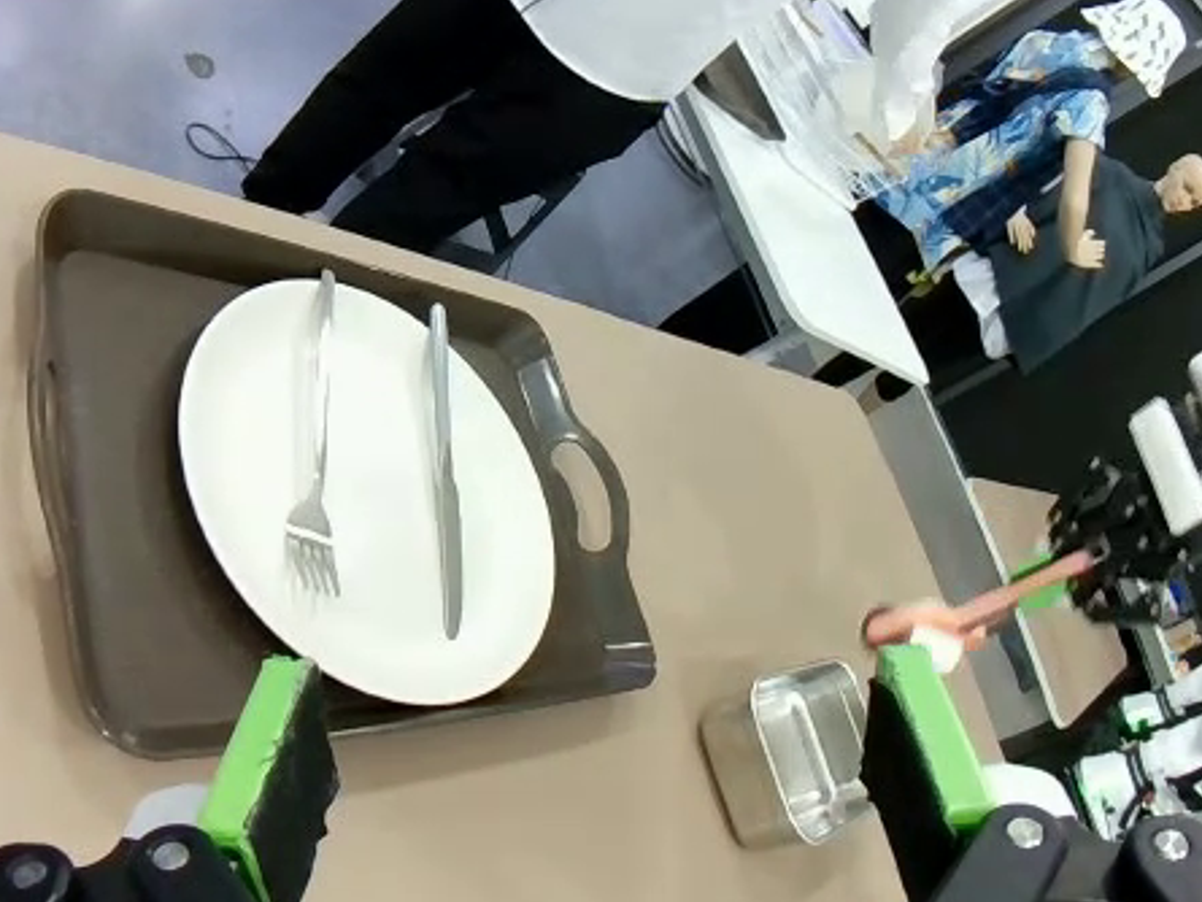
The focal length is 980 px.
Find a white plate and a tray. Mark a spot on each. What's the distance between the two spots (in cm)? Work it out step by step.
White plate: at (374, 635), depth ~ 48.4 cm
Tray: at (133, 276), depth ~ 48.3 cm
Difference across the image ~ 22.9 cm
Depth difference = 48.4 - 48.3 = 0.1 cm
Total distance = sqrt(difference across the image**2 + depth difference**2) = sqrt(22.9**2 + 0.1**2) = 22.9 cm
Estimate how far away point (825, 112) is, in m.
1.824
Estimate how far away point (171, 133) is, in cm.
155.6
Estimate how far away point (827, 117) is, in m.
1.824
